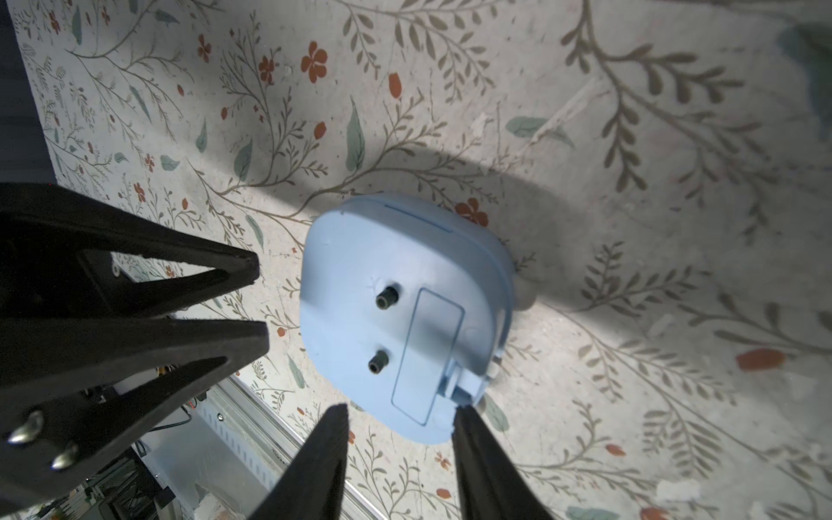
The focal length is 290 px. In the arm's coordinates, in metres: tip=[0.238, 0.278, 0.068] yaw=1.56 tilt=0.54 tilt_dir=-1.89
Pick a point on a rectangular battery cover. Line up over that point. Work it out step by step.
Rectangular battery cover: pixel (437, 315)
Spot straight below the gripper: (430, 382)
Gap right in the picture ~ 0.002 m
Gap up in the picture ~ 0.027 m
Picture right, in the arm's axes = (cos(yaw), sin(yaw)) = (cos(1.56), sin(1.56)) = (0.011, 1.000)
Picture up, in the arm's axes = (-sin(yaw), cos(yaw)) = (-1.000, 0.011)
Move = gap right * picture right + gap up * picture up = 0.002 * (0.011, 1.000) + 0.027 * (-1.000, 0.011) = (-0.027, 0.002) m
Target = tip + move = (0.238, 0.278) + (-0.027, 0.002) = (0.211, 0.280) m
Distance to move = sqrt((-0.027)**2 + 0.002**2) = 0.027 m
Lined up before moving (within 0.02 m)? 0.027 >= 0.02, so no
